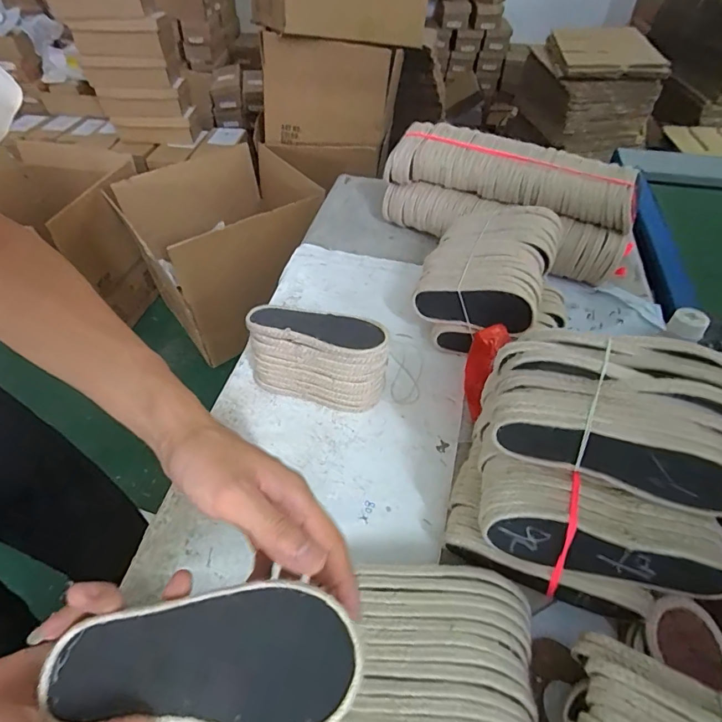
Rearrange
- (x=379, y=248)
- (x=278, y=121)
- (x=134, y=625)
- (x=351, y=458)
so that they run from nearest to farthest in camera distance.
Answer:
(x=134, y=625), (x=351, y=458), (x=379, y=248), (x=278, y=121)

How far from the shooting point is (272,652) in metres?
0.241

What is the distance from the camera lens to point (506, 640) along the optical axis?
0.351 meters

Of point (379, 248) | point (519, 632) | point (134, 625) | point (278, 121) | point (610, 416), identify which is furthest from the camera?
point (278, 121)

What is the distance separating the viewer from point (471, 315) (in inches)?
22.18

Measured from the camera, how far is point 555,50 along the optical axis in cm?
123.0

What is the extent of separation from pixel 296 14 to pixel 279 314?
54.18 inches

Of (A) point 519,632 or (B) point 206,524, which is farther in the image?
(B) point 206,524

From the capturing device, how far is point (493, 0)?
1848 mm

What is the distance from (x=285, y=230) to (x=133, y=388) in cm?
92.1

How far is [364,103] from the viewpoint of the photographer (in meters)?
1.338

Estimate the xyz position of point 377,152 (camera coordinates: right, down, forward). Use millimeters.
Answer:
(53, -658, 1396)

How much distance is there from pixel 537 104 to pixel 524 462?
133.5cm

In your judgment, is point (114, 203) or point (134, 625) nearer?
point (134, 625)

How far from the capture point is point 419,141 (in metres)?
0.760

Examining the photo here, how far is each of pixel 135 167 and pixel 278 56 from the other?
558mm

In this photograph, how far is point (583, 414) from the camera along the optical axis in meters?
0.324

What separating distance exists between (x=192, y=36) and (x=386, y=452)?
2154 mm

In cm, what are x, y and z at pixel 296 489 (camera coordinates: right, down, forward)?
(-4.0, 8.1, 27.7)

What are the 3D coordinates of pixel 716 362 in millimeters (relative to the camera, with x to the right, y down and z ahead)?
(272, 1, 339)

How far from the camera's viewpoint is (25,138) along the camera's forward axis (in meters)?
1.482

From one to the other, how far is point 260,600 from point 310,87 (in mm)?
1460

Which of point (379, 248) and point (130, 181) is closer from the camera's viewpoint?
point (379, 248)
